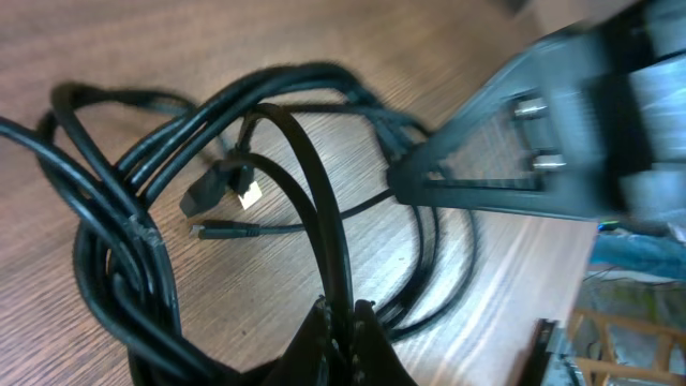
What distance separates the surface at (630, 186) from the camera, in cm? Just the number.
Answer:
10.5
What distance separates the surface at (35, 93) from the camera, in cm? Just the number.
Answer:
18.3
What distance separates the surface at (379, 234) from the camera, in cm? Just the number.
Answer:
31.3
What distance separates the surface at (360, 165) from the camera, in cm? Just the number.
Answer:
31.1
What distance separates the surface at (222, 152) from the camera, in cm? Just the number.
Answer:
23.8
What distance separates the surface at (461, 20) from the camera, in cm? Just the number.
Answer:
45.3
